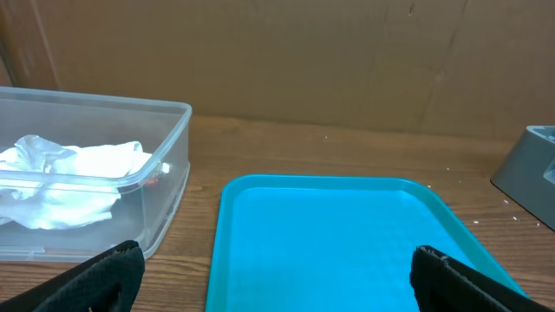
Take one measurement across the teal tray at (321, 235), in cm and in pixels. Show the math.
Physical span ≈ 30.2 cm
Opposite edges: (215, 243), (479, 243)
Apparent span = 479 − 215 = 264 px
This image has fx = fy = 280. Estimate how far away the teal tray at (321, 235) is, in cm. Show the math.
Distance from the camera = focal length × physical span / apparent span = 280 × 30.2 / 264 = 32.0 cm
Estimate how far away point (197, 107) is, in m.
0.573
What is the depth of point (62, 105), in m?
0.384
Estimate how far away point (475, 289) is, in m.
0.066
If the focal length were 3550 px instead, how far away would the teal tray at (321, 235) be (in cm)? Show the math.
Distance from the camera = focal length × physical span / apparent span = 3550 × 30.2 / 264 = 406.1 cm
